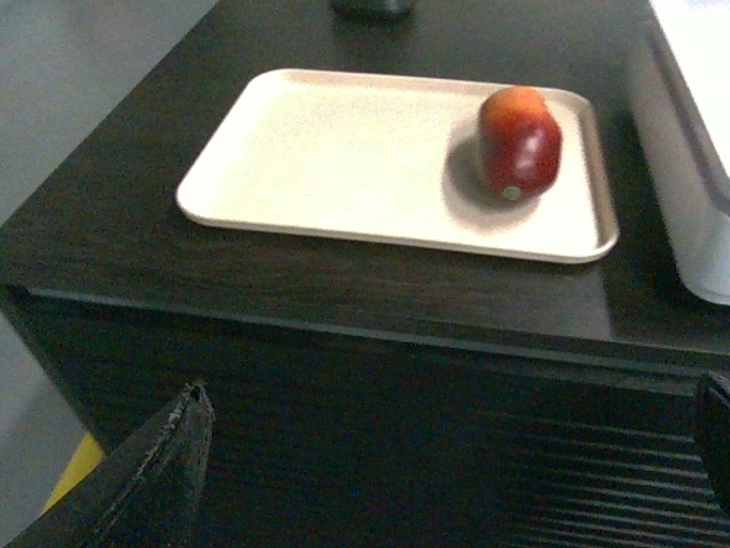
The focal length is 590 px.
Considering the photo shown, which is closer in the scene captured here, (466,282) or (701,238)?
(701,238)

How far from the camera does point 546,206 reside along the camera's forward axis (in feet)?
1.360

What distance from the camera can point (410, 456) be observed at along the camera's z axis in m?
0.451

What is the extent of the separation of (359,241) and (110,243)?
0.554 ft

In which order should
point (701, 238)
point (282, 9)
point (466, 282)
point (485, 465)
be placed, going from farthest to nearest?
point (282, 9) → point (485, 465) → point (466, 282) → point (701, 238)

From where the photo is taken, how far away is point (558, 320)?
1.123 ft

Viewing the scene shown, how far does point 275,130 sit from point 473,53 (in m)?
0.239

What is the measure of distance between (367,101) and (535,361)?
29.2 centimetres

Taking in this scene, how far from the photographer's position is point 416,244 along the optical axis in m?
0.387

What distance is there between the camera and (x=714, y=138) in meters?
0.319

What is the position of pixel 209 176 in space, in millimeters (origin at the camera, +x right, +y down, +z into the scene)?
(-117, -74, 451)

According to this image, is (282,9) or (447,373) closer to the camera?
(447,373)

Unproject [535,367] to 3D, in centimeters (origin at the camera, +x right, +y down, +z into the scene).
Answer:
(10.6, 5.9, 36.2)

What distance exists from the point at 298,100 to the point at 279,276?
227 millimetres

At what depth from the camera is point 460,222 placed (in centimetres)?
40.5

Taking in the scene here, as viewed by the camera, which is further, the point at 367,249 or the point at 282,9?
the point at 282,9

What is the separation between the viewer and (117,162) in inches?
18.67

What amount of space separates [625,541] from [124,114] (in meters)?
0.578

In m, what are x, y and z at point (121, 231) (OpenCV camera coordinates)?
(-0.168, -0.029, 0.414)

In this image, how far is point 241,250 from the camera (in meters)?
0.397

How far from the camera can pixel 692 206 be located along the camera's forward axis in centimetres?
33.0

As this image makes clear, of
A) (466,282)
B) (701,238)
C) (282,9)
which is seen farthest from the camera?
(282,9)

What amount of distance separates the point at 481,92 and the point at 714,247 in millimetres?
282
